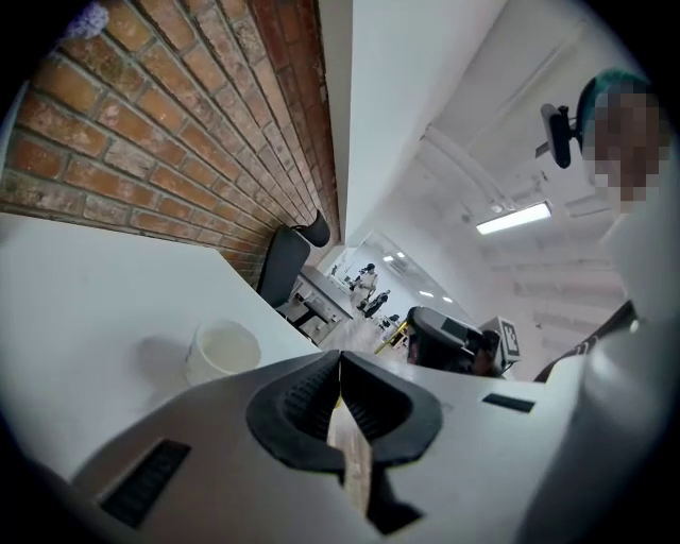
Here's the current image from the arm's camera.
depth of the spot at pixel (252, 207) relative to the spot at pixel (264, 349), how much more
Something like 0.251 meters.
If you measured from the camera, how much farther would the spot at pixel (378, 328) be than the spot at pixel (201, 312)?
Approximately 4.689 meters.
Which is nearer to the camera, would you say: the spot at pixel (244, 208) or the spot at pixel (339, 226)?
That would be the spot at pixel (244, 208).
